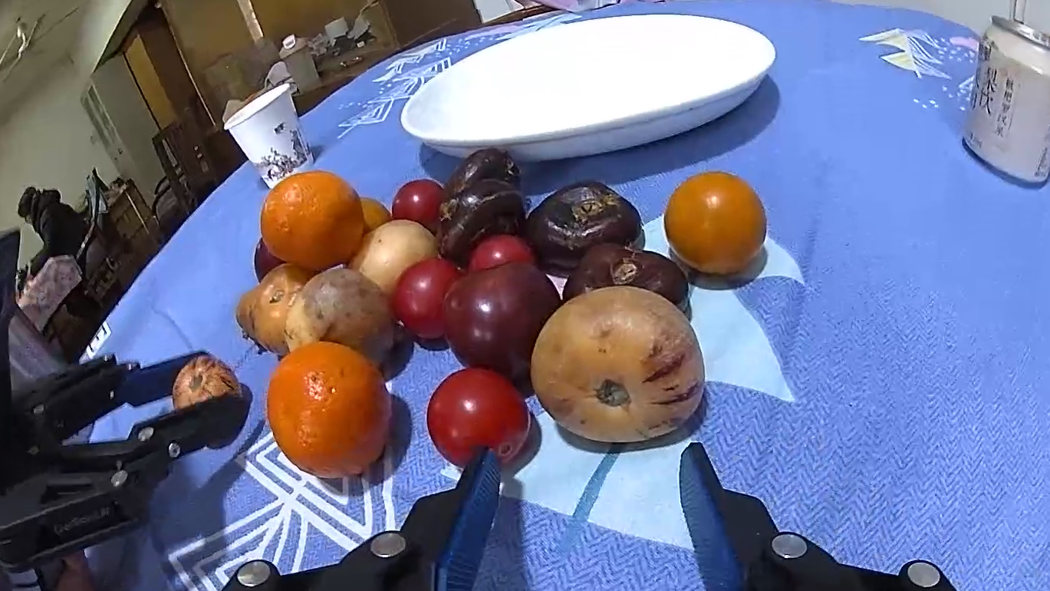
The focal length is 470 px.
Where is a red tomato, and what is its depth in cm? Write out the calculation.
Position in the image: (475, 410)
Edge pixels: (427, 421), (528, 410)
Size in pixels = sqrt((528 - 427)**2 + (421 - 410)**2) = 102 px
Physical size ~ 3.0 cm
Depth = focal length * physical size / size in pixels = 470 * 3.0 / 102 = 13.8 cm
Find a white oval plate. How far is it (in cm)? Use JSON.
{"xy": [603, 84], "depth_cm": 31.6}
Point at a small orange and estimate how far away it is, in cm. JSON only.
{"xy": [330, 403], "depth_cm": 12.6}
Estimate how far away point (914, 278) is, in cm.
15.6
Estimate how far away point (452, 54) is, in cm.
51.6
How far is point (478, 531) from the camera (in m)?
0.098
